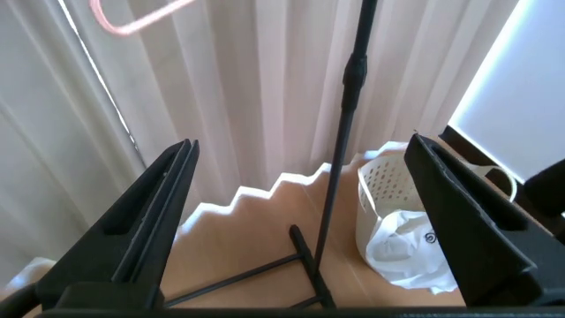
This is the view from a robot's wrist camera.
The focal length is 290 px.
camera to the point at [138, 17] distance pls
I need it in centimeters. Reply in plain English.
The point at [138, 17] is at a depth of 65.4 cm.
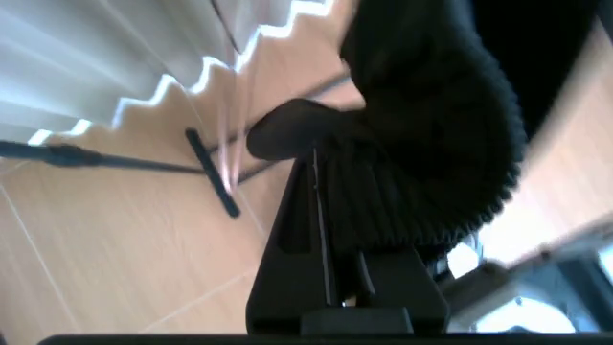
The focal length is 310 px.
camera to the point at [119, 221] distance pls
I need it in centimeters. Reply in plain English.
The point at [119, 221] is at a depth of 127.6 cm.
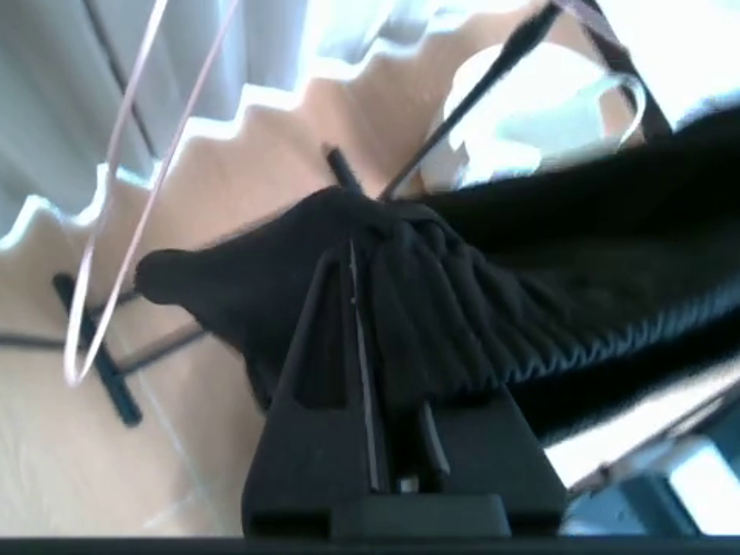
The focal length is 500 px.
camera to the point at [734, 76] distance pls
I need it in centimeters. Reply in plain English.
The point at [734, 76] is at a depth of 142.0 cm.
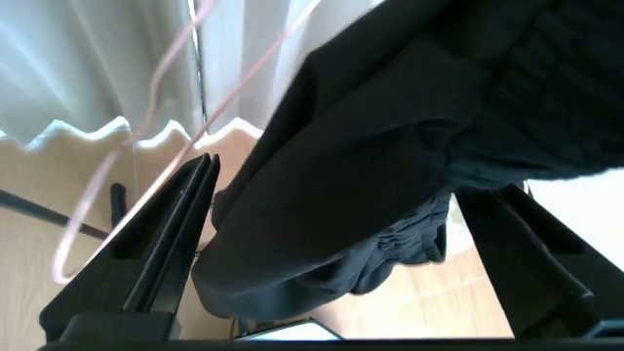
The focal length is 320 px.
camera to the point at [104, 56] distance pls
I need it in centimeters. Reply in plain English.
The point at [104, 56] is at a depth of 74.5 cm.
